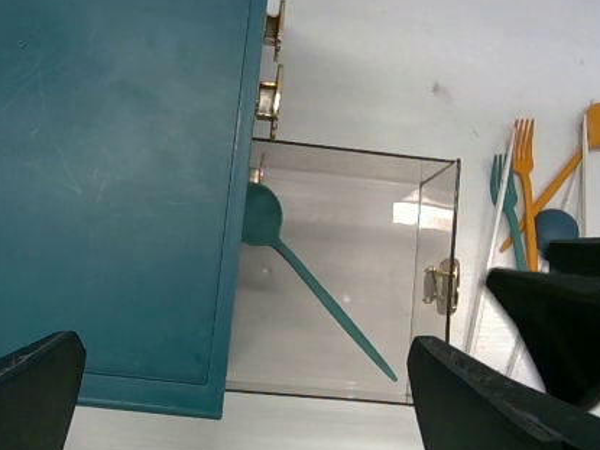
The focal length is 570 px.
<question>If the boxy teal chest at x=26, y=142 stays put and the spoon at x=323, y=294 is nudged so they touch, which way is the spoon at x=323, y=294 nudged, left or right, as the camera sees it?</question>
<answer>left</answer>
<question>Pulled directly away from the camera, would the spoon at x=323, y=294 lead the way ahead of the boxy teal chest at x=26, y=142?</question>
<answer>yes</answer>
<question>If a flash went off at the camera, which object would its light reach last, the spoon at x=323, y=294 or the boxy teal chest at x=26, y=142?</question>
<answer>the spoon</answer>
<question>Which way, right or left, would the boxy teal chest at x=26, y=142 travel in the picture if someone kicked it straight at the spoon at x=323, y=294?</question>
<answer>right</answer>
